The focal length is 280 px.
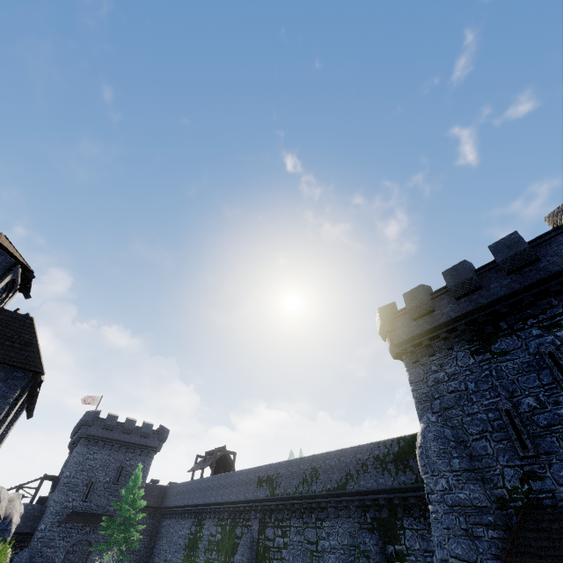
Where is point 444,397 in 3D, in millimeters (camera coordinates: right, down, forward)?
(8034, 5695, 13859)

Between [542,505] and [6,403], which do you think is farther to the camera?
[6,403]

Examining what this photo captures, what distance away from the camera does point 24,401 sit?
1472cm

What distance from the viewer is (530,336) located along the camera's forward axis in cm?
1218

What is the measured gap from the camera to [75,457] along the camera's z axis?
118 feet

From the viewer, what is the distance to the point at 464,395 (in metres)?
13.2

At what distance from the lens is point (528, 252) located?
42.3ft

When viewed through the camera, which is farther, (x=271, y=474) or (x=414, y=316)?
(x=271, y=474)

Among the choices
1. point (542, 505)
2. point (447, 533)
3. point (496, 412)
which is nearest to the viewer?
point (542, 505)

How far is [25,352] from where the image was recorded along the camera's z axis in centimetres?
1325

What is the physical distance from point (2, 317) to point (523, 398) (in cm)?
2436

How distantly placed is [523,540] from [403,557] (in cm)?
842

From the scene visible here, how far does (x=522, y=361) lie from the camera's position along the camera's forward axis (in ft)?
39.3

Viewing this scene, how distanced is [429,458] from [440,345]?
554cm

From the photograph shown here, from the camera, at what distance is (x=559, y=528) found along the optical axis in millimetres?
8953

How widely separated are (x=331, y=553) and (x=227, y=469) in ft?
78.1

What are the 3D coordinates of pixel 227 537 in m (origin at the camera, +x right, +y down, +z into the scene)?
(-5.15, 24.34, 26.81)

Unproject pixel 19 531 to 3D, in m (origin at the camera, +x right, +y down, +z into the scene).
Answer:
(-29.95, 28.64, 32.22)

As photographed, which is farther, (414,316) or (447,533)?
(414,316)

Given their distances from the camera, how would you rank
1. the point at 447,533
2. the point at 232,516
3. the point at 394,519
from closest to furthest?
the point at 447,533, the point at 394,519, the point at 232,516

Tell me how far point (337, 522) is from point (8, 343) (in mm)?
21763

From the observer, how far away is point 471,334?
46.5ft

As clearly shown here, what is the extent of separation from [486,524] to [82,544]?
51299 mm
